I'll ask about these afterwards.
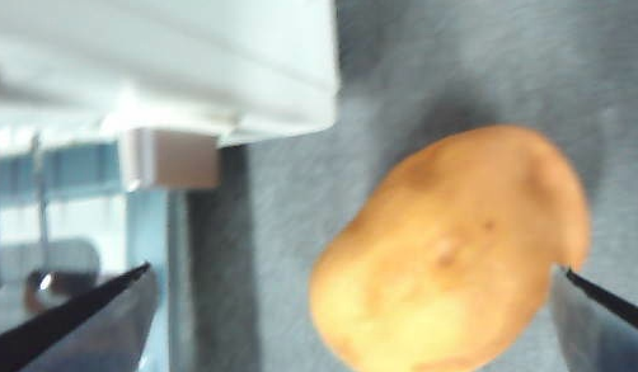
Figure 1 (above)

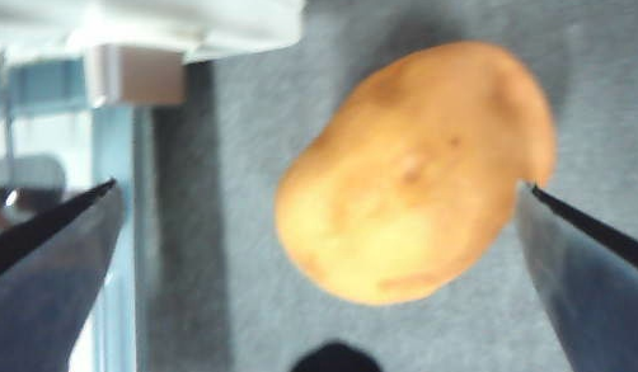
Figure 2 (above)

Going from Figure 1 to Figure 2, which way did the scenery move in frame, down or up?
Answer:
Up.
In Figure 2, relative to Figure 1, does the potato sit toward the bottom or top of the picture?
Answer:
Top.
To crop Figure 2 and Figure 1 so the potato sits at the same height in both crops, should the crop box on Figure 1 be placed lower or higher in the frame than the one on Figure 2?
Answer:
Lower.
